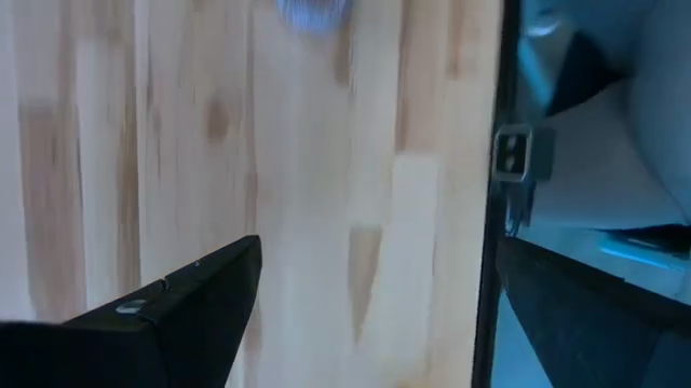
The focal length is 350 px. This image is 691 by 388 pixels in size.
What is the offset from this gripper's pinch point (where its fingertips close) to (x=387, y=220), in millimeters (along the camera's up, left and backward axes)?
(-3, -26, -218)

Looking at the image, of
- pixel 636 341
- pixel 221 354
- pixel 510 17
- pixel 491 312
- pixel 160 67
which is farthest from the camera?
pixel 491 312

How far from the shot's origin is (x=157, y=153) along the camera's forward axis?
293 mm

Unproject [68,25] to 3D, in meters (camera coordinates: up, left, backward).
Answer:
(0.136, 0.220, -0.273)

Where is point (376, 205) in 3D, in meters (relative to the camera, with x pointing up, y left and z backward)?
(-0.008, -0.026, -0.324)

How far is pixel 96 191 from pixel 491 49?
37.0cm

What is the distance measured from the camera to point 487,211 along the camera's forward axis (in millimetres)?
340

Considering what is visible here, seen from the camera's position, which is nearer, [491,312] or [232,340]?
[232,340]

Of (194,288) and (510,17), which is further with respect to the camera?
(510,17)

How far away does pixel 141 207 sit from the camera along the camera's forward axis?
0.296 meters

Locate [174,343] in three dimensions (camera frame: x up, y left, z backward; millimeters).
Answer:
(-27, 32, -64)

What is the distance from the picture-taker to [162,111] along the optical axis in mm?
290

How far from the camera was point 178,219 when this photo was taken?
30.1 cm

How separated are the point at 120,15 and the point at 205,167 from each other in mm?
136

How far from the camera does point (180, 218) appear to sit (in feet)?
0.987

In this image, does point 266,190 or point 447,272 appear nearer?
point 266,190

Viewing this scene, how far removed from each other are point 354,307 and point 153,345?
28.8cm

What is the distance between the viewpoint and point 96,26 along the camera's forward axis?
276 millimetres

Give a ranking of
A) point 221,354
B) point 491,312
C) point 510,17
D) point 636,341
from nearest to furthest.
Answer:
point 636,341 → point 221,354 → point 510,17 → point 491,312

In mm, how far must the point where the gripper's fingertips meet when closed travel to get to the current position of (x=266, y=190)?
217

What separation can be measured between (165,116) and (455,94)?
0.255 meters

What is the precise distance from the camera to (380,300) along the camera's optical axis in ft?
1.098

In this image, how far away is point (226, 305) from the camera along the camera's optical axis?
0.274ft

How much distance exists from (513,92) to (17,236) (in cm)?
45.1

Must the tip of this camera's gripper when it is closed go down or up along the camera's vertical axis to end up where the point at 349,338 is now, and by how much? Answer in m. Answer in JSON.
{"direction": "down", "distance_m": 0.117}

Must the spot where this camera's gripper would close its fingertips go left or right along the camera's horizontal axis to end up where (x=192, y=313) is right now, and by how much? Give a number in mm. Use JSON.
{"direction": "left", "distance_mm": 41}

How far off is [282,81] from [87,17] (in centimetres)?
15.8
